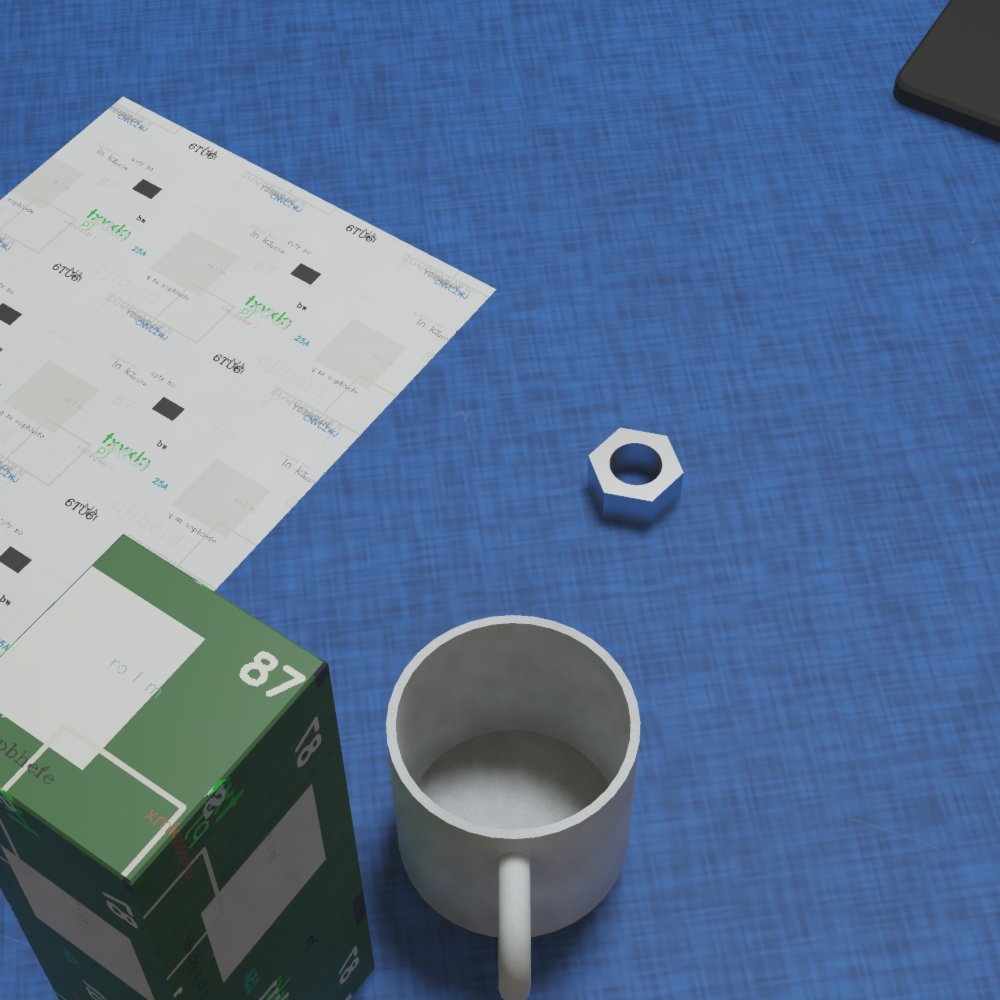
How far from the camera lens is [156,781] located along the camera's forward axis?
447 millimetres

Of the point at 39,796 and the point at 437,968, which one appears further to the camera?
the point at 437,968

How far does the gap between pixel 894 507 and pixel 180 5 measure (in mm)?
428

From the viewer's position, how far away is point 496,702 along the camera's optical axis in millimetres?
655

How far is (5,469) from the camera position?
0.746m

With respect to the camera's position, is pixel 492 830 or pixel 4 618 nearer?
pixel 492 830

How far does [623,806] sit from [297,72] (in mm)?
431

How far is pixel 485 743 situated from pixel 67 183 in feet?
1.113

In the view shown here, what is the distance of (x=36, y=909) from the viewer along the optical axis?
20.33 inches

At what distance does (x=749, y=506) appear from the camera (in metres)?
0.734

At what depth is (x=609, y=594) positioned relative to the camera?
710mm

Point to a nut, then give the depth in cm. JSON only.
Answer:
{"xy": [637, 457], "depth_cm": 73.8}

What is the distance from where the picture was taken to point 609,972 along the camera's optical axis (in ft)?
2.045

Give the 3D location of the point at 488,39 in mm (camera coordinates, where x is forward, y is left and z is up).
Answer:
(894, 5, 218)

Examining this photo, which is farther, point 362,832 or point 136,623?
point 362,832

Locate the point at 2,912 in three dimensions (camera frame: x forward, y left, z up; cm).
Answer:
(63.7, 16.8, -13.9)

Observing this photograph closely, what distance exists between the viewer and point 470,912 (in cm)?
62.0

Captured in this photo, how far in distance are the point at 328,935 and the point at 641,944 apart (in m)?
0.117
